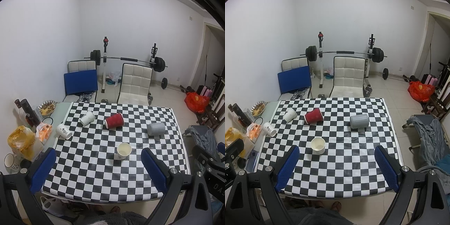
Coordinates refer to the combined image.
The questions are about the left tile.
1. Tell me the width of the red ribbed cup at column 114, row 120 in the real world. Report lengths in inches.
~3.2 inches
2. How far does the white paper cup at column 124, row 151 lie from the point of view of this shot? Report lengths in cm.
~51.8 centimetres
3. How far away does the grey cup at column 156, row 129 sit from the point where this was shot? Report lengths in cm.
~59.9 centimetres
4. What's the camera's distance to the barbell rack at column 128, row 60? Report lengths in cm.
~183.3 centimetres
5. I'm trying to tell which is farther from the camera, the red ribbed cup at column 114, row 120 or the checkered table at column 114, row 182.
the red ribbed cup
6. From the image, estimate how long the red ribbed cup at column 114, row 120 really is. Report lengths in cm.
~12.4 centimetres
